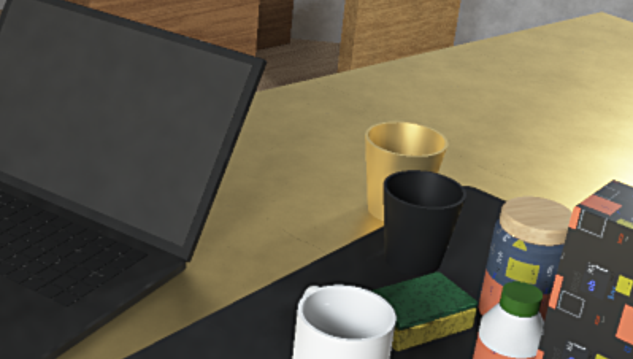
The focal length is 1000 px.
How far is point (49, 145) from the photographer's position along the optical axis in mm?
1024

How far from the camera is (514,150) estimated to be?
1257mm

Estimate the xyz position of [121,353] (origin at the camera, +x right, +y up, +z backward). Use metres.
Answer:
(-0.162, -0.144, -0.821)

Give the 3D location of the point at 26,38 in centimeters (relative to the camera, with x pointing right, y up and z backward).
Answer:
(-31.1, 15.0, -106.4)

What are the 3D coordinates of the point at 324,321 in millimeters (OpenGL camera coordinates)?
(6, -111, -780)

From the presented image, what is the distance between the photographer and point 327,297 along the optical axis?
2.528 ft

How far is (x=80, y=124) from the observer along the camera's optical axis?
101.5 cm

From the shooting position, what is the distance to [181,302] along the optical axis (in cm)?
89.5

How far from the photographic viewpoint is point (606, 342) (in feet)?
2.32

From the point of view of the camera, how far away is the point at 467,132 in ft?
4.24

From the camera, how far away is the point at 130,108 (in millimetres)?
995

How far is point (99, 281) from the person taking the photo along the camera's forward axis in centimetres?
88.8
